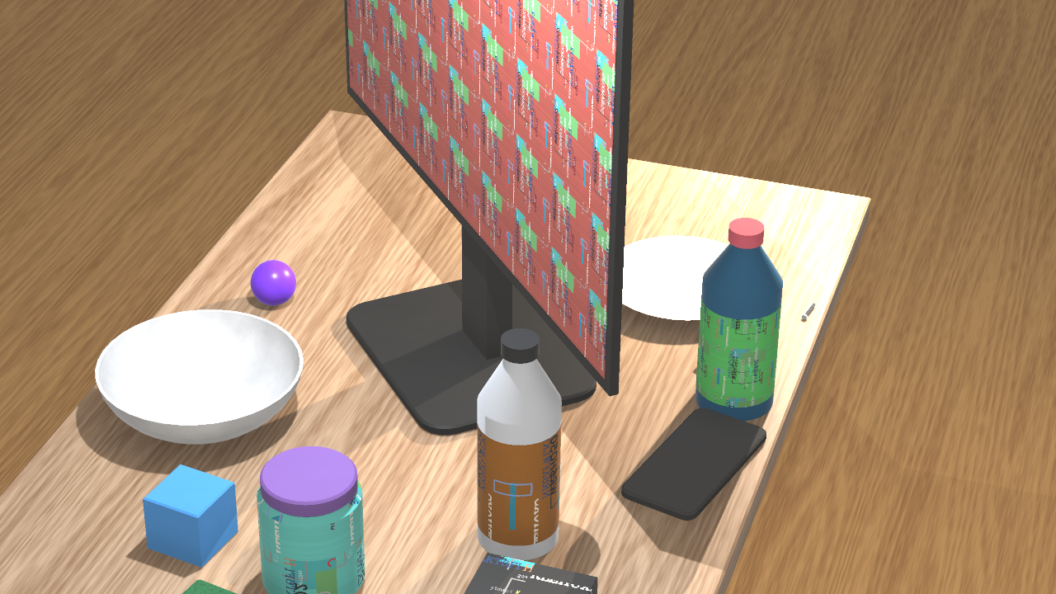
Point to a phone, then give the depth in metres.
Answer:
(694, 464), 1.925 metres

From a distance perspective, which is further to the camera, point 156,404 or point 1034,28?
point 1034,28

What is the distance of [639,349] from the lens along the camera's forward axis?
82.16 inches

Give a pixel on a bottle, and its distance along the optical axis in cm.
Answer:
(739, 327), 194.0 cm

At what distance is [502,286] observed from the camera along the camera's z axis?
6.617ft

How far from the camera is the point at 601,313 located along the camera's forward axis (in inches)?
69.35

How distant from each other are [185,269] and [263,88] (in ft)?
2.281

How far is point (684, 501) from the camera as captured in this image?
188.1 centimetres

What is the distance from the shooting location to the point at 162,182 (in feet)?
13.892

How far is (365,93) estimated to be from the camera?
216.6 centimetres

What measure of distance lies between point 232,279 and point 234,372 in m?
0.173

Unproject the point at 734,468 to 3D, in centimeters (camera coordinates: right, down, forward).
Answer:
(17.4, 14.4, 192.2)

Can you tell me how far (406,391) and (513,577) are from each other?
0.291 meters

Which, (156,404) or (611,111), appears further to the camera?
(156,404)

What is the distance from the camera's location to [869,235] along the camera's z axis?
4101mm

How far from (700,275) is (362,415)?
38.8 cm

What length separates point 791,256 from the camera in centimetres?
222.9

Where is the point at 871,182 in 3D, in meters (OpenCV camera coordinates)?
(0.644, -0.214, 4.265)

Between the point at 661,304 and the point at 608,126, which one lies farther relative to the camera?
the point at 661,304
